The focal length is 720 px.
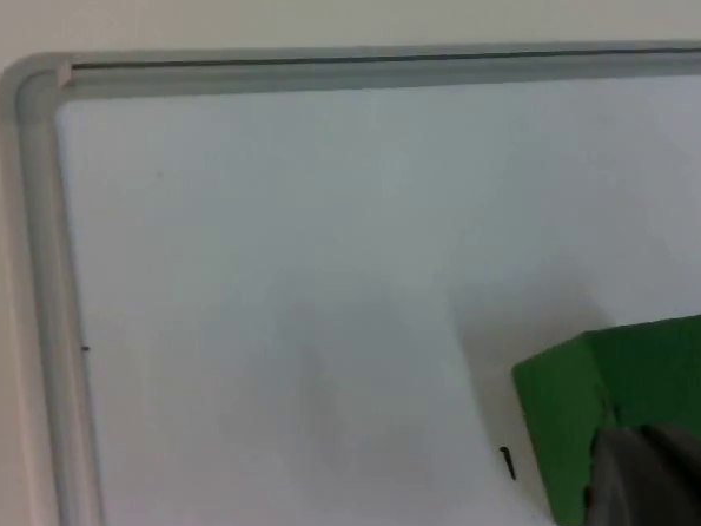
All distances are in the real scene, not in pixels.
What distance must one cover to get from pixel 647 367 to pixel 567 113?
12.6cm

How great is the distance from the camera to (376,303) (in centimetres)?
23.9

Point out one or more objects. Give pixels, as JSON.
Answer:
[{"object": "green cube", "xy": [635, 419]}]

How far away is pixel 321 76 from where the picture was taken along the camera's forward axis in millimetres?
265

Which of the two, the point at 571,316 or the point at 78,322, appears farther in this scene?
the point at 571,316

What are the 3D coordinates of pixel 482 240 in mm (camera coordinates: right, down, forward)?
(47, -8, 256)

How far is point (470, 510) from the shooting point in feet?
0.727

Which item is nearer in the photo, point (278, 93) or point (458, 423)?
point (458, 423)

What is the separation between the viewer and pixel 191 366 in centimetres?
21.9

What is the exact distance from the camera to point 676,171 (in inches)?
11.29

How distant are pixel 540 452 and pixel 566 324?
0.047 metres

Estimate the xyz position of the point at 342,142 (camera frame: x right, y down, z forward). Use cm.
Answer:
(-0.3, -4.3, 25.8)

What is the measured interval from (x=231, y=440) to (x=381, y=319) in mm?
61

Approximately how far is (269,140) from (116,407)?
0.333 feet

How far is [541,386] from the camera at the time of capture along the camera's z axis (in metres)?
0.224

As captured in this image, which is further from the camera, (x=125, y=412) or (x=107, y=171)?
(x=107, y=171)

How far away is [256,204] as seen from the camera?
242mm

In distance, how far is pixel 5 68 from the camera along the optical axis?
0.789ft
